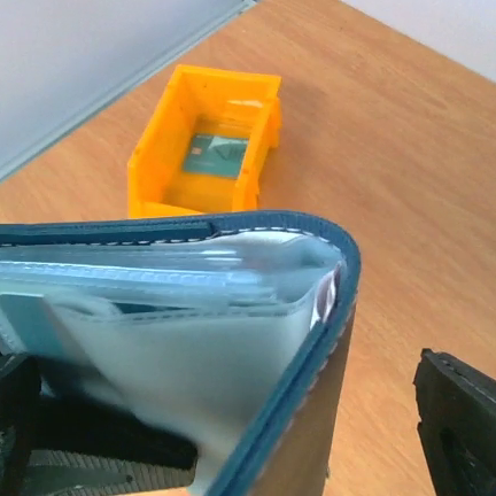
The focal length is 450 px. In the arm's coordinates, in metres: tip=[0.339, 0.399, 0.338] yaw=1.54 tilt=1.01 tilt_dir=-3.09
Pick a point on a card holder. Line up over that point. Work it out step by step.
Card holder: at (204, 335)
Spot straight below the gripper: (227, 377)
Error right in the image ≈ -0.001 m
Error up in the image ≈ 0.002 m
Image right, in the arm's axes = (cos(yaw), sin(yaw)) = (cos(1.54), sin(1.54)) = (0.031, 1.000)
Image up, in the arm's axes = (-sin(yaw), cos(yaw)) = (-1.000, 0.031)
Move = error right * image right + error up * image up = -0.001 * (0.031, 1.000) + 0.002 * (-1.000, 0.031) = (-0.002, -0.001) m
Goal = tip + move = (0.339, 0.399) + (-0.002, -0.001) = (0.337, 0.398) m
Distance to move = sqrt((-0.002)^2 + (-0.001)^2) = 0.002 m
Lined up to begin with (within 0.02 m)? 0.002 < 0.02, so yes
